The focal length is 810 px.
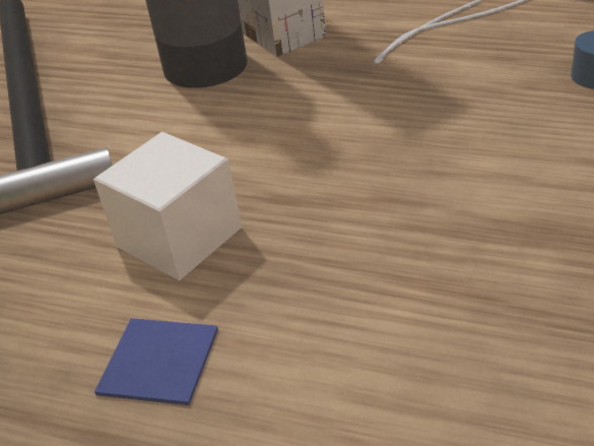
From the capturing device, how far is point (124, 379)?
462 mm

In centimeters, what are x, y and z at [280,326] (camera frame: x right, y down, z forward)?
(-1.0, 6.2, 48.4)

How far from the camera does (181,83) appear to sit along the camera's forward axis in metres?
0.706

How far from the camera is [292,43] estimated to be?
0.732 metres

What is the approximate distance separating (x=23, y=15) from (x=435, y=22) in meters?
0.404

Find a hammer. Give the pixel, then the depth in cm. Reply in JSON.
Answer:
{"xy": [27, 139], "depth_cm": 62.1}

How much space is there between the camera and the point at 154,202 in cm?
48.9

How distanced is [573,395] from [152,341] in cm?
23.9

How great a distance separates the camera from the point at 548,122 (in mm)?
611

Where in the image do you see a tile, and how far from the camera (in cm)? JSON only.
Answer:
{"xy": [157, 362], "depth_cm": 46.9}

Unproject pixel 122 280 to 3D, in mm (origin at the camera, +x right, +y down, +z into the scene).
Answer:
(-112, 37, 529)

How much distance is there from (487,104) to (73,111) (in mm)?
347

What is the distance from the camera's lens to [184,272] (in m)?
0.522

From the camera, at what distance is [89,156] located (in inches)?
23.36

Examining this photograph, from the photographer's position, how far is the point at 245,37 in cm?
76.6
